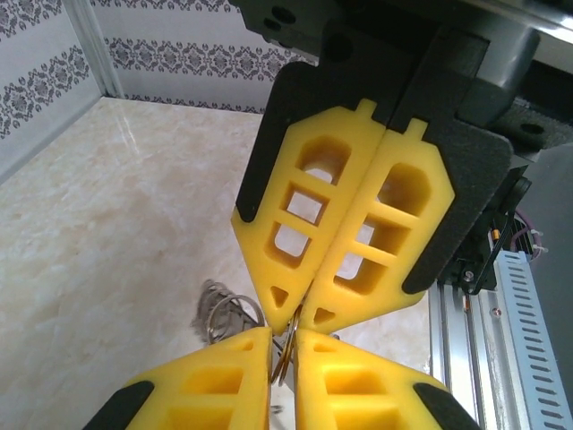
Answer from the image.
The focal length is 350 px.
### For point [457, 330] and point [540, 241], which is farther from the camera?
point [540, 241]

### How much distance separates the camera from point [246, 193] (inches)? Roughly is fine. Digits only.
3

### How far do you reckon point [515, 349] is from point [173, 240] (inches)? Roughly is fine. Digits only.
18

### Which is the more distant of point [146, 73] and point [173, 240]?
point [146, 73]

### What is the depth separation between point [515, 349] and point [167, 183], the farther of the two (inches)? Roughly is fine. Digits only.
8

### Compute the norm of the vector from point [540, 241] to point [457, 330]. In inches, please. Roughly is fine. Digits only.
8

